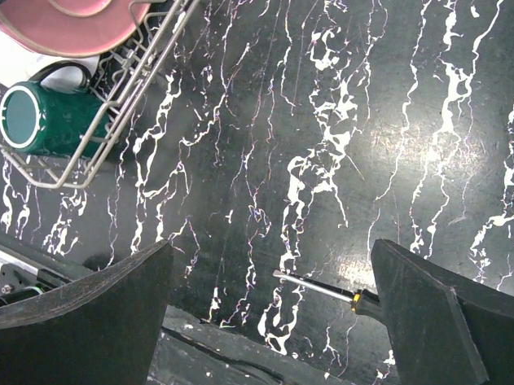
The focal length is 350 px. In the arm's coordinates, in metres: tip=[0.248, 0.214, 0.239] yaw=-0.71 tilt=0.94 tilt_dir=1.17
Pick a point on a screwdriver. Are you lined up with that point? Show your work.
Screwdriver: pixel (362, 300)
Spot straight below the gripper: (352, 217)
Offset right in the image ≈ 0.012 m
Offset up in the image ≈ -0.080 m
Image right, in the arm's axes = (cos(yaw), sin(yaw)) = (cos(-0.71), sin(-0.71)) = (0.758, -0.652)
Image up, in the arm's axes = (-sin(yaw), cos(yaw)) = (0.652, 0.758)
Move = offset right · image right + offset up · image up = 0.012 · (0.758, -0.652) + (-0.080) · (0.652, 0.758) = (-0.043, -0.068) m
Target = tip + move = (0.248, 0.214) + (-0.043, -0.068) = (0.205, 0.146) m
Length of the move = √((-0.043)² + (-0.068)²) = 0.080 m
Lined up (within 0.02 m)? 0.080 ≥ 0.02, so no
